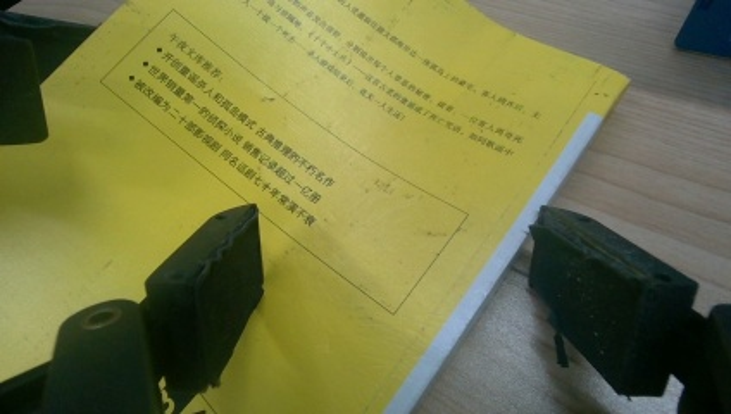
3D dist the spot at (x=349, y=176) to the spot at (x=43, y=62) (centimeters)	10.5
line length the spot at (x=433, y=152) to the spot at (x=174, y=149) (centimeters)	8.2
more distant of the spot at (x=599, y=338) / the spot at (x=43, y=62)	spot at (x=43, y=62)
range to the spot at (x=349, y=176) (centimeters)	11.4
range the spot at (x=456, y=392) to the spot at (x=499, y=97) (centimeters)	8.8
